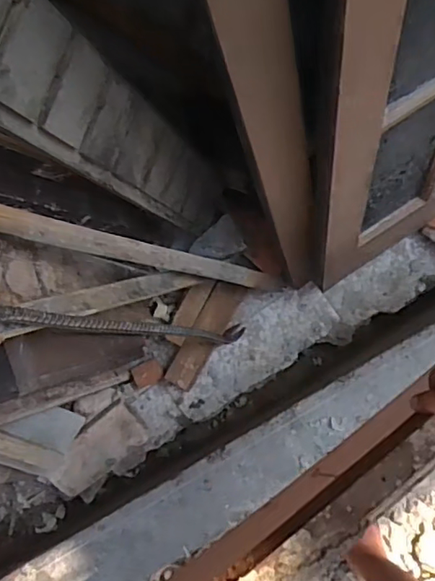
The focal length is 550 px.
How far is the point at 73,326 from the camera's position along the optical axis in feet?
2.398

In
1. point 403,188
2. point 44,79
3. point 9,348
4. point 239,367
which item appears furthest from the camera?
point 239,367

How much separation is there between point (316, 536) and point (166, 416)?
775mm

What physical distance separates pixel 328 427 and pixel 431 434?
1.617 feet

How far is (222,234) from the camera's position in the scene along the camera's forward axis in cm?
117.4

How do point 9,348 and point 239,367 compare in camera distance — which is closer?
point 9,348

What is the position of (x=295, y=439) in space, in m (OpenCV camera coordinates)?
(0.141, 0.272, 1.034)

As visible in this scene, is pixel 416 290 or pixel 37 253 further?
pixel 416 290

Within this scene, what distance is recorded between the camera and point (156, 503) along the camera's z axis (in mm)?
1006

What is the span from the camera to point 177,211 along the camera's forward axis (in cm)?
100.5

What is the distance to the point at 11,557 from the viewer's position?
1339 millimetres

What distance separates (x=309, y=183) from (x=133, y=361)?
23.11 inches

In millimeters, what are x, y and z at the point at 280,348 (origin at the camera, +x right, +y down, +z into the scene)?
(140, 128, 1252)

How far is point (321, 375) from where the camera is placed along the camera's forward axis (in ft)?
4.282

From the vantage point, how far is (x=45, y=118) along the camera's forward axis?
1.929ft

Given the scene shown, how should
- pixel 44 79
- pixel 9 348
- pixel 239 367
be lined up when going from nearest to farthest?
1. pixel 44 79
2. pixel 9 348
3. pixel 239 367

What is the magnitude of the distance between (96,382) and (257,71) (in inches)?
27.43

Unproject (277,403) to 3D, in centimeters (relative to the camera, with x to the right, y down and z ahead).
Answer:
(13.8, 26.3, 131.3)

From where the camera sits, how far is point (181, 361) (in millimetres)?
1214

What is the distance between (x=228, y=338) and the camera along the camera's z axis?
1243 millimetres

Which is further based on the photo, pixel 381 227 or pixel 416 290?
pixel 416 290

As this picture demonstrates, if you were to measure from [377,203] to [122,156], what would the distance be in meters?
0.480

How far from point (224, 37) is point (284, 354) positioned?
0.844 metres
